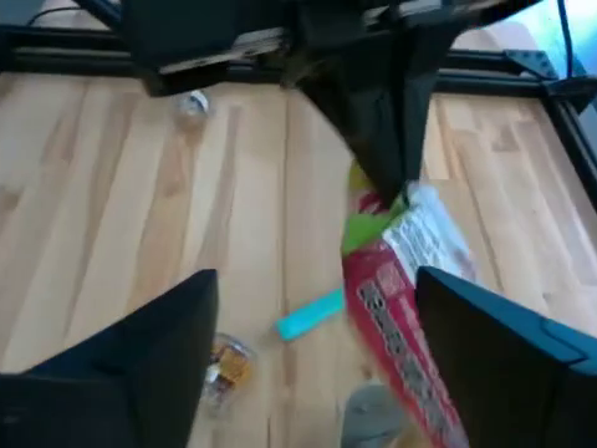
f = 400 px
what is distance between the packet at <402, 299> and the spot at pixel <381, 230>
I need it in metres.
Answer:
Around 0.027 m, point to point.
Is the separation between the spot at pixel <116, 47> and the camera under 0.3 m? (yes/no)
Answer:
no
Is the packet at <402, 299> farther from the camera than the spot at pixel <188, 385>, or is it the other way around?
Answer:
I'd go with the packet at <402, 299>.
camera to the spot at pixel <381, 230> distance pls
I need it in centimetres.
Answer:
Its depth is about 15.9 cm.
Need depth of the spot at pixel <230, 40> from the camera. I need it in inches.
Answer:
Around 5.0 in.
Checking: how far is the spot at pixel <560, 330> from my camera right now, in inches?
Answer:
About 2.8 in from the camera.
